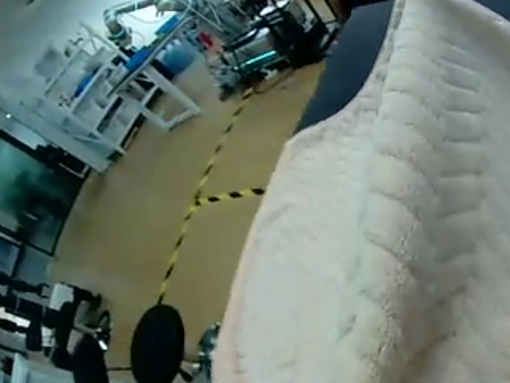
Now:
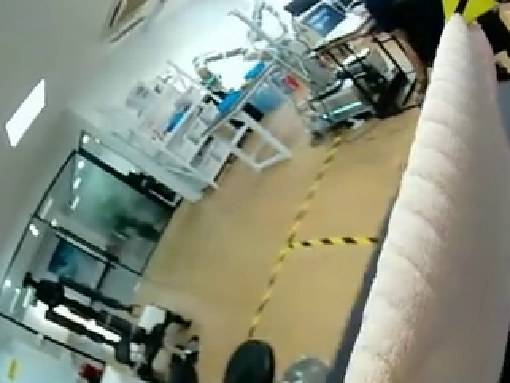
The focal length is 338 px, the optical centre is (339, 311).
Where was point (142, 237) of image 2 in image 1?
[52, 215]
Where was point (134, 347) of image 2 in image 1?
[46, 331]
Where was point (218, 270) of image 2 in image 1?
[125, 239]
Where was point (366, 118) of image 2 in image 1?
[279, 68]
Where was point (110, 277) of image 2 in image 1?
[23, 261]
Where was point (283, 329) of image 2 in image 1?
[189, 291]
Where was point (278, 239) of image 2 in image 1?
[185, 198]
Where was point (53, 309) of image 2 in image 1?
out of view
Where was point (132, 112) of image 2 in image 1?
[41, 78]
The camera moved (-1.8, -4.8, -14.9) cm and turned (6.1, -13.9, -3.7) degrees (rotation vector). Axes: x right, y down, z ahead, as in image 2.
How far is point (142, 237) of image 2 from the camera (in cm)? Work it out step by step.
Match in image 1: (52, 215)
Lens distortion: too large to triangulate
Estimated depth ~ 428.9 cm
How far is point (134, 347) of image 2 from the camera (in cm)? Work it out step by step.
Match in image 1: (46, 331)
Lens distortion: too large to triangulate
Estimated depth ~ 244.0 cm
